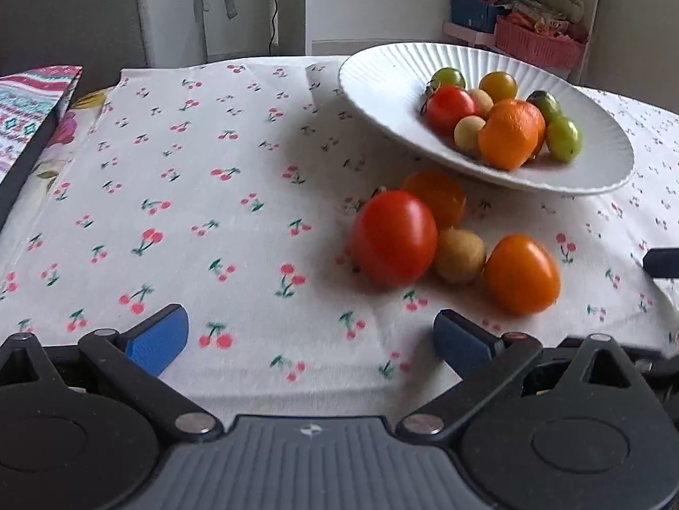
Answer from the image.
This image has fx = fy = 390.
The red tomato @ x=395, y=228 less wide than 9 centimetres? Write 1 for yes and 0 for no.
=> 1
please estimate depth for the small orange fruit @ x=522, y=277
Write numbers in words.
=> fourteen centimetres
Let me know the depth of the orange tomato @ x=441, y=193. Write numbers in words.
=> eighteen centimetres
